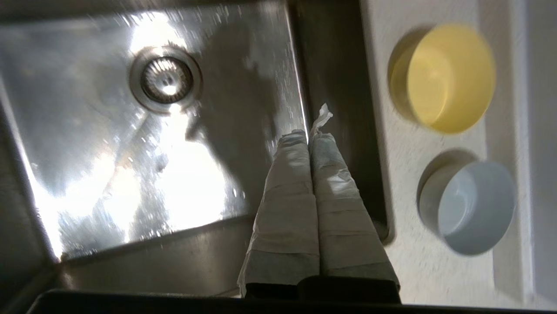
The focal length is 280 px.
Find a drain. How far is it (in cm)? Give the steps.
Position in the image: (165, 74)
Opposite edges: (129, 80), (200, 80)
Size in pixels = 200 - 129 = 71 px
True size ≈ 11.4 cm
Distance = focal length · true size / size in pixels = 280 · 11.4 / 71 = 45.0 cm
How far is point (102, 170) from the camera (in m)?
0.464
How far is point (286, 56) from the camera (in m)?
0.519
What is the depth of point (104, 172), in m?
0.465
